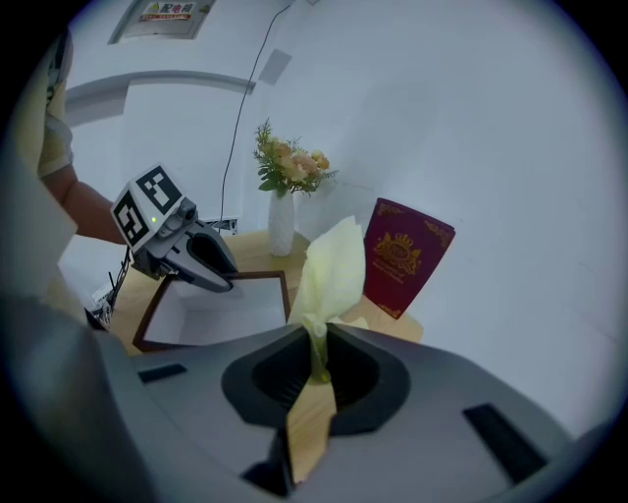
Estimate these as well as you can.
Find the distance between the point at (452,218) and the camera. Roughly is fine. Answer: 0.21 m.
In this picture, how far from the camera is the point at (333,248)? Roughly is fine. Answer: The point at (333,248) sits about 0.12 m away.
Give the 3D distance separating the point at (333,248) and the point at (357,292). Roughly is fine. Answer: Best guess: 0.04 m.
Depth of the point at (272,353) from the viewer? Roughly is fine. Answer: Looks like 0.06 m.
